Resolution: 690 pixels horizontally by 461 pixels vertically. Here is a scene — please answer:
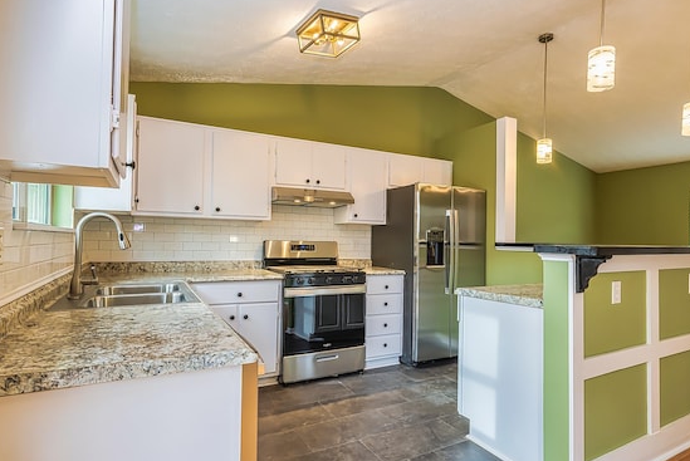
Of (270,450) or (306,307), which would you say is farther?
(306,307)

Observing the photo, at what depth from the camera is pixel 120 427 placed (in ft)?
2.92

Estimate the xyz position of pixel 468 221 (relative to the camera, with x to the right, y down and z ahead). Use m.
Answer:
(1.30, -0.09, 4.07)

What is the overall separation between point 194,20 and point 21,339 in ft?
6.87

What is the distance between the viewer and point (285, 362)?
325 cm

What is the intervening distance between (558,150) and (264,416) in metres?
5.40

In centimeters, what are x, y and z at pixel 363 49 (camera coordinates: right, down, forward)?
(16, -153, 333)

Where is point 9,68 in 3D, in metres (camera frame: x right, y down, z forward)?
(-0.70, -0.34, 0.84)

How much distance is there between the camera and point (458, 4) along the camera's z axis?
9.08ft

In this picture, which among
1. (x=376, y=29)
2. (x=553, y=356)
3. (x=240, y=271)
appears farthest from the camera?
(x=240, y=271)

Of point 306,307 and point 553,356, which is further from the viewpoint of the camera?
point 306,307

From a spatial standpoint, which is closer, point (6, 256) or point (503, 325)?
point (6, 256)

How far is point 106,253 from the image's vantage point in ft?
10.6

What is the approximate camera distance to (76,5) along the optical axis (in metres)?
0.89

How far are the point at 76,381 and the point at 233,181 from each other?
108 inches

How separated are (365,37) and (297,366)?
2731 mm

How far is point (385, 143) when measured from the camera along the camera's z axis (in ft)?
14.9

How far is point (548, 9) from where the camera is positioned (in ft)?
9.86

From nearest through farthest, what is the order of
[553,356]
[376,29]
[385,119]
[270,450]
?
1. [553,356]
2. [270,450]
3. [376,29]
4. [385,119]

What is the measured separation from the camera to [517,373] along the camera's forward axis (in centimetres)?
209

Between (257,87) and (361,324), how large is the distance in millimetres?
2486

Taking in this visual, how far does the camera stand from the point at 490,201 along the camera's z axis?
415 centimetres

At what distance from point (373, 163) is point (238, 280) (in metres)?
1.90
